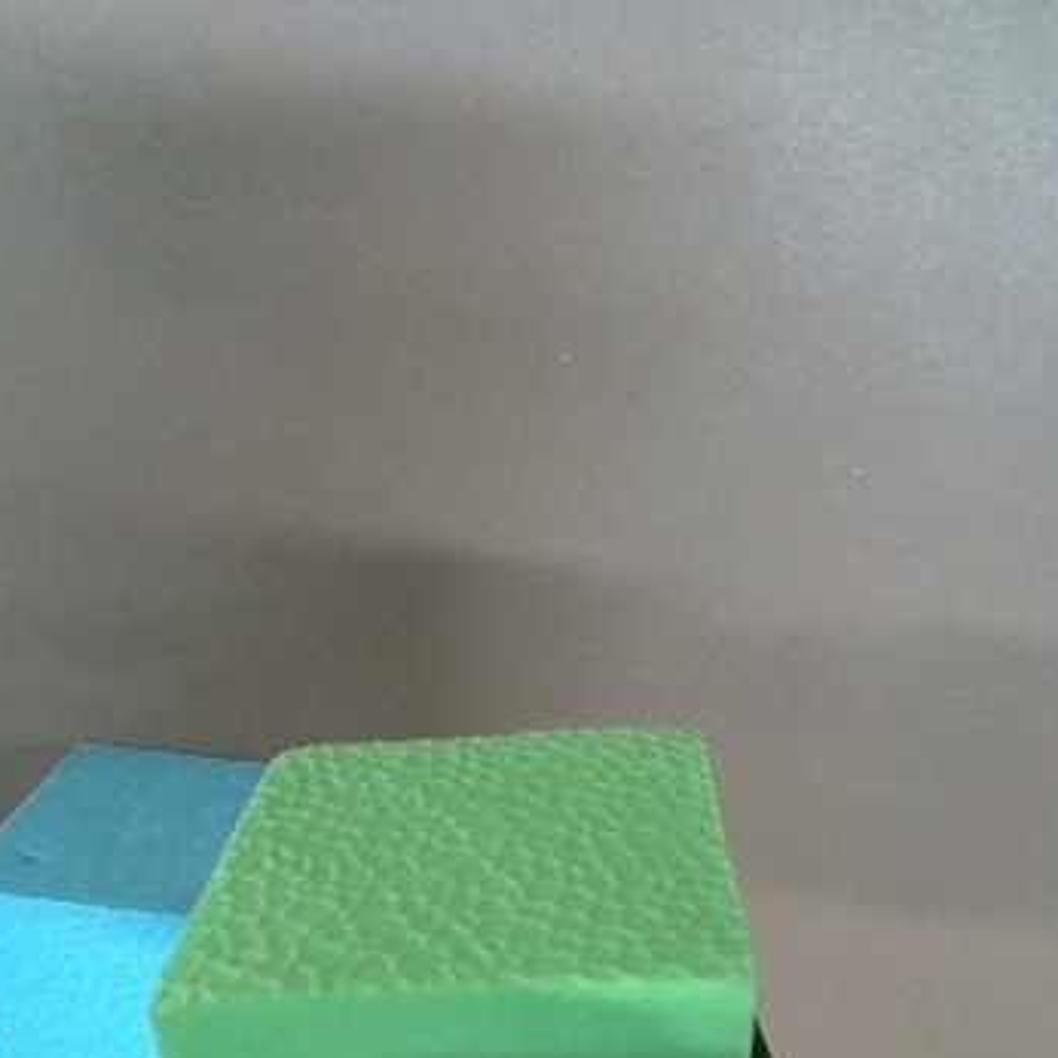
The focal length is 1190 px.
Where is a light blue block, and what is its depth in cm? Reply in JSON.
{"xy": [68, 909], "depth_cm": 22.4}
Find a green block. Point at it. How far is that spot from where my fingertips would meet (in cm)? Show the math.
Where the fingertips would meet: at (483, 1022), depth ≈ 16.4 cm
Green block: at (454, 1001), depth ≈ 11.2 cm
Ahead = object depth - fingertip depth = 11.2 - 16.4 = -5.2 cm
Right of the fingertips ≈ 0.1 cm
Down from the fingertips ≈ -2.1 cm
Distance = √(ahead² + right² + down²) = √((-5.2)² + 0.1² + (-2.1)²) = 5.6 cm
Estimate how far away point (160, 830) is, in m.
0.249
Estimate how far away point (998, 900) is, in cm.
28.3
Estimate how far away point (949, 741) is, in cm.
26.9
